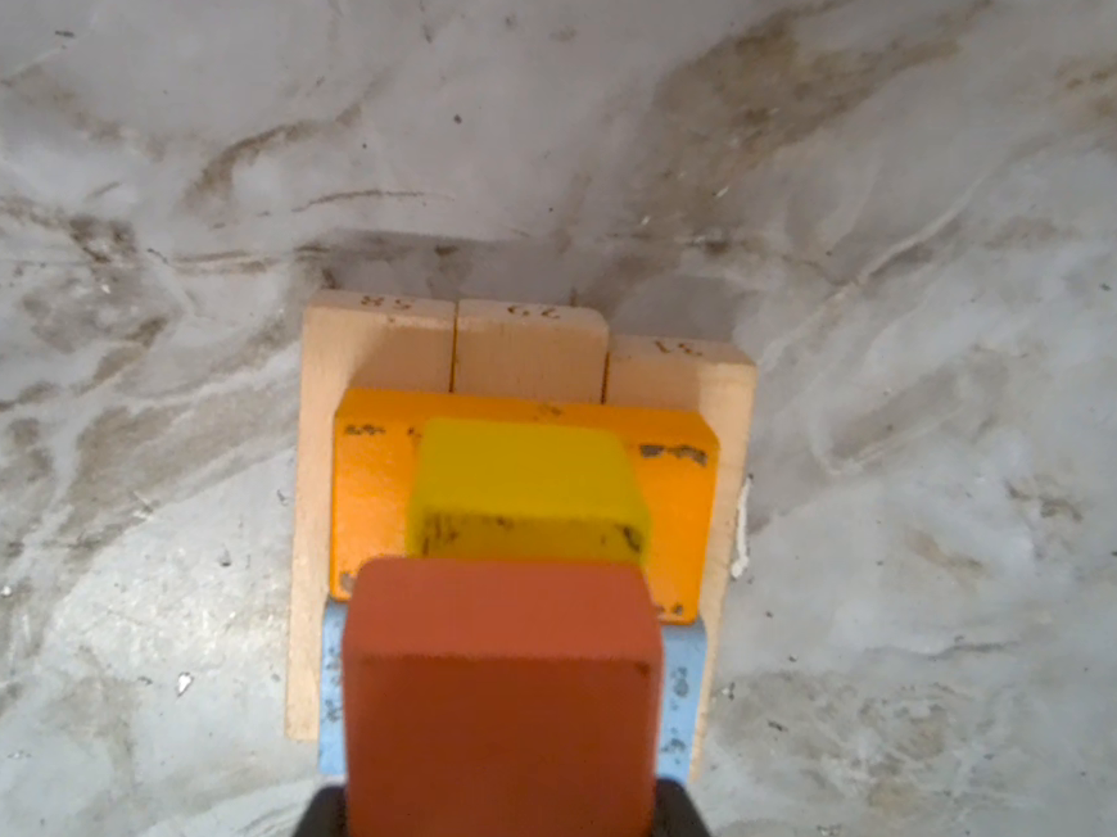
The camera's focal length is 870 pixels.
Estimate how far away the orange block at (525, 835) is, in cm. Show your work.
Real size ≈ 2.8 cm
Opposite edges: (349, 835), (647, 835)
Size in pixels = 647 − 349 = 298 px
Distance from the camera = focal length × real size ÷ size in pixels = 870 × 2.8 ÷ 298 = 8.2 cm
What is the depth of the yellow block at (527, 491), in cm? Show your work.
Real size ≈ 2.8 cm
Opposite edges: (414, 486), (643, 498)
Size in pixels = √((643 − 414)² + (498 − 486)²) = 229 px
Distance from the camera = focal length × real size ÷ size in pixels = 870 × 2.8 ÷ 229 = 10.6 cm
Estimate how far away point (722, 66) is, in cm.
14.4
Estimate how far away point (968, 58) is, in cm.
14.5
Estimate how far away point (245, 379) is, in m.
0.154
